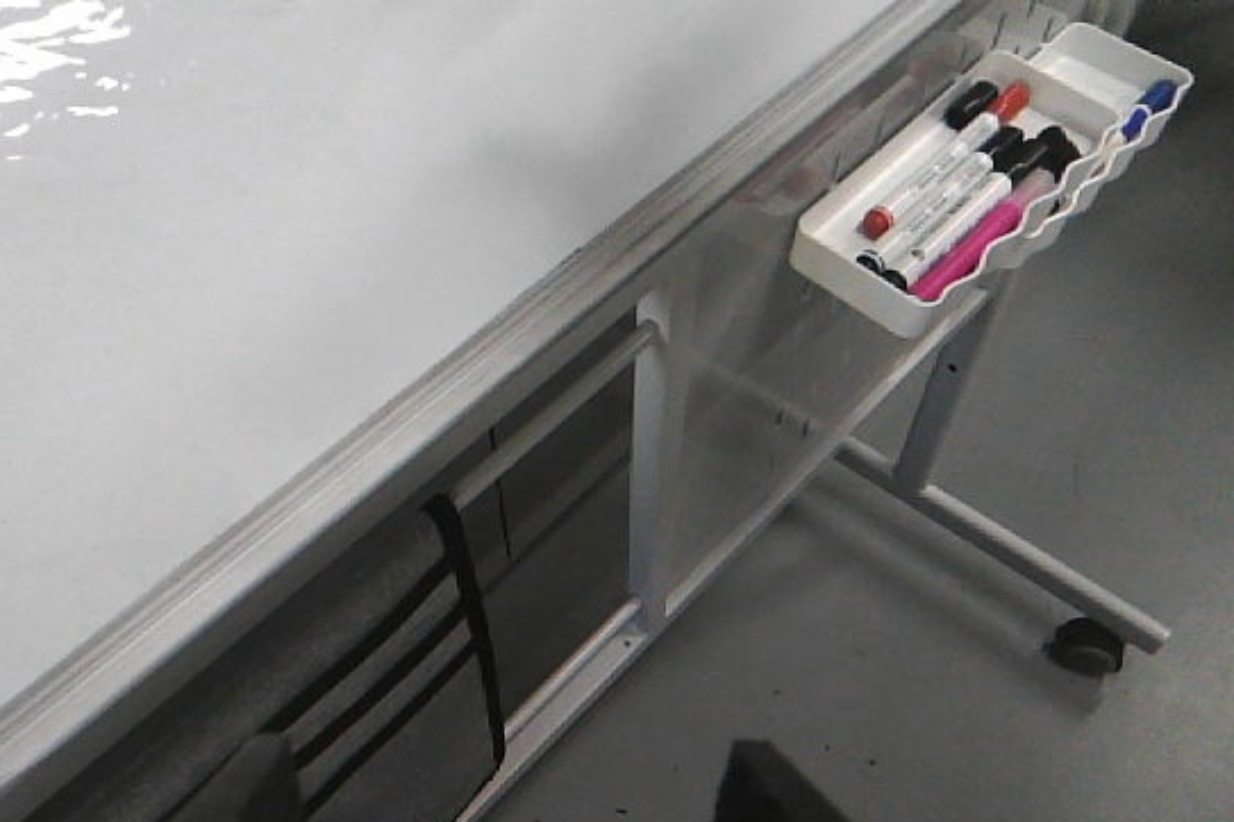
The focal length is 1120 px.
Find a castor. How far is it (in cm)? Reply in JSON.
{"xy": [1089, 648], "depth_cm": 118.4}
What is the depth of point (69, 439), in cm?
30.0
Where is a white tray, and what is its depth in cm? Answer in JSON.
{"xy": [982, 157], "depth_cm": 62.3}
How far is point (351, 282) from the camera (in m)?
0.340
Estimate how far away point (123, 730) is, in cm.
33.5
